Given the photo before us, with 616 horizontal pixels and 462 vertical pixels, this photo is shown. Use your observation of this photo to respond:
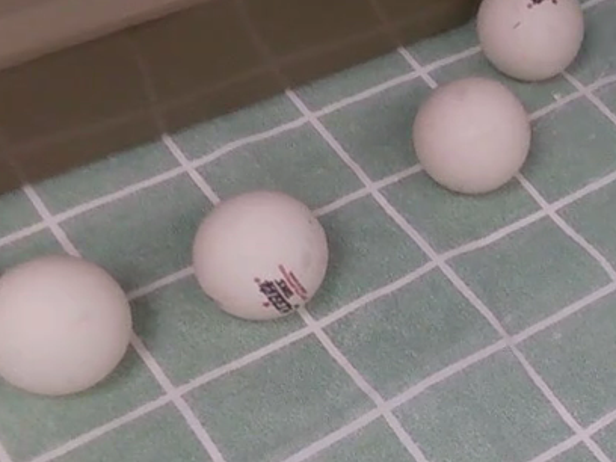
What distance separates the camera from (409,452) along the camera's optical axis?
1.342 ft

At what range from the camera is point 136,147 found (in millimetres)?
488

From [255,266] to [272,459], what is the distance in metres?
0.058

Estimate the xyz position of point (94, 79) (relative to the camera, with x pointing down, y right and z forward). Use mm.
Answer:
(-46, -63, 436)

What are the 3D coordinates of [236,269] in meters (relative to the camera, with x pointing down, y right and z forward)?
(0.012, -0.021, 0.422)

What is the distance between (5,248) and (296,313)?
0.308 feet

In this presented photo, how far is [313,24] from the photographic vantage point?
0.473 m

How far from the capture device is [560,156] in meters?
0.491

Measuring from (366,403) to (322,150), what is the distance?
108 mm

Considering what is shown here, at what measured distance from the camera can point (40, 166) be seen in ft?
1.530

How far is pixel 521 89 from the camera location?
51.3cm

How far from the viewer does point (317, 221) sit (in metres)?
0.440

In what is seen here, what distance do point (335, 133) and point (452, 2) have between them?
6.8cm

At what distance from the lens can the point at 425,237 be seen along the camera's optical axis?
464mm

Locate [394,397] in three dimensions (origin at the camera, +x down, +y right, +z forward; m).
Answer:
(0.051, 0.026, 0.422)

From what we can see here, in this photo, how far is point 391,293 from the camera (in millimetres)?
448
